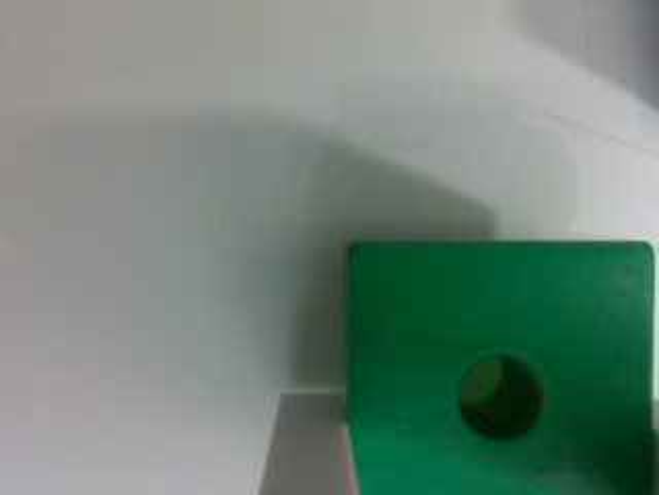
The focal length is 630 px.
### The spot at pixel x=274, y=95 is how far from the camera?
16.1 centimeters

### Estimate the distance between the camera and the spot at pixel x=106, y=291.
16.3 centimeters

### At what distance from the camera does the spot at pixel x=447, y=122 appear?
16.2 centimeters

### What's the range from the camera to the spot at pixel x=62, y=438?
16.4 centimeters

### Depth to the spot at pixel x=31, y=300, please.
16.3 centimeters

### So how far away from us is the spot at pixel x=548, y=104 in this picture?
16.1 centimeters

